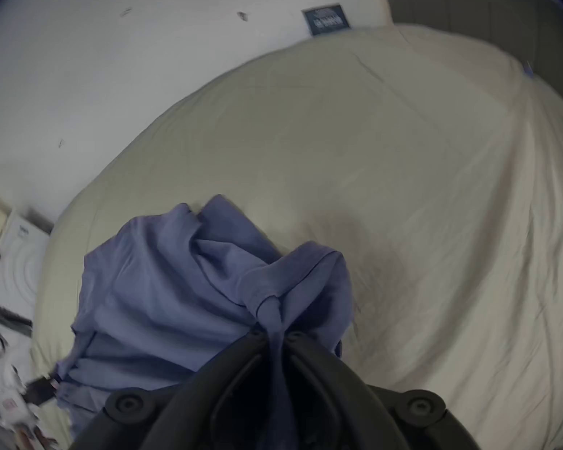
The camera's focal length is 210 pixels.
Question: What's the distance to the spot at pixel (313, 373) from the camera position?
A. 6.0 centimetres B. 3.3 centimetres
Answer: A. 6.0 centimetres

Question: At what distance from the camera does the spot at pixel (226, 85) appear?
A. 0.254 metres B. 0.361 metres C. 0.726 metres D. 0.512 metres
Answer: D. 0.512 metres

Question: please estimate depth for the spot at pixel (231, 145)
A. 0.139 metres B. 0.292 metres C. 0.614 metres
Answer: B. 0.292 metres

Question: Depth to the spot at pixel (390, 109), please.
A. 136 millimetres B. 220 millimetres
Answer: B. 220 millimetres

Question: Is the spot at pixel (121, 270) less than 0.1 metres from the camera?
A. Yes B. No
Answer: B. No

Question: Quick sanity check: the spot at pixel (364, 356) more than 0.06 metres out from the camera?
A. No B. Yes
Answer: B. Yes

